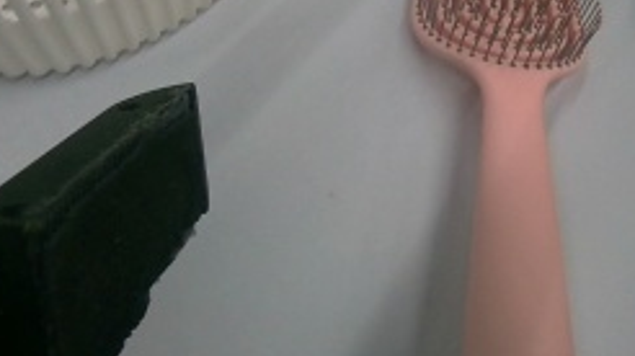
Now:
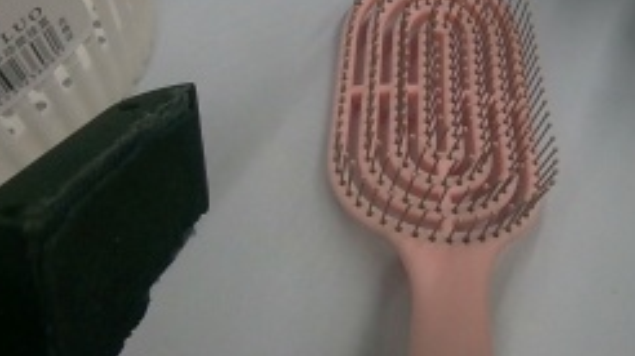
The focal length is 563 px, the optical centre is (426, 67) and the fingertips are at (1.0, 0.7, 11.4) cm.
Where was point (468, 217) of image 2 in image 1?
[526, 54]
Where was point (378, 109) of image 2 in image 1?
out of view
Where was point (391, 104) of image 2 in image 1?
out of view
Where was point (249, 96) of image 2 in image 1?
out of view
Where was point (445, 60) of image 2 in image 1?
out of view
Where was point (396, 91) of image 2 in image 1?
out of view
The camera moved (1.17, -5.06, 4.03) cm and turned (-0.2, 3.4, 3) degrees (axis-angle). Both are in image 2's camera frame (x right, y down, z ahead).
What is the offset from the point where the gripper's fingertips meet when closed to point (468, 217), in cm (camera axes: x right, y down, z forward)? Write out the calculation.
Same point in image 1: (526, 54)
Lens distortion: small
With the camera's turn undone = (526, 54) rotated by (0.2, -3.4, -3) degrees = (491, 48)
Shift in y = 48 − 217 = -169 px
Pixels from centre = 48 − 67 = -19 px
Depth = (focal length × move down − pixels from centre × move ahead) ÷ shift = (563 × (-5.06) − (-19) × 4.03) ÷ (-169) = (-2848.78 − (-76.57)) ÷ (-169) = -2772.21 ÷ (-169) = 16.4 cm
Right of the camera = (x − centre x) × depth ÷ focal length = (468 − 426) × 16.4 ÷ 563 = 1.2 cm
Down from the camera = (y − centre y) × depth ÷ focal length = (217 − 67) × 16.4 ÷ 563 = 4.4 cm
Offset = (right, down, depth) − fingertips = (1.2, 4.4, 16.4) − (1.0, 0.7, 11.4) = (0.2, 3.7, 5.0) cm
Between the fingers? no
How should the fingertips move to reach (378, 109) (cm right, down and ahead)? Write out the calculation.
Same point in image 1: out of view, so can't triangulate
Estimated depth ≈ 19.3 cm
Right of the camera = (x − centre x) × depth ÷ focal length = (378 − 426) × 19.3 ÷ 563 = -1.6 cm
Down from the camera = (y − centre y) × depth ÷ focal length = (109 − 67) × 19.3 ÷ 563 = 1.4 cm
Offset = (right, down, depth) − fingertips = (-1.6, 1.4, 19.3) − (1.0, 0.7, 11.4) = (-2.6, 0.7, 7.9) cm
Between the fingers? no
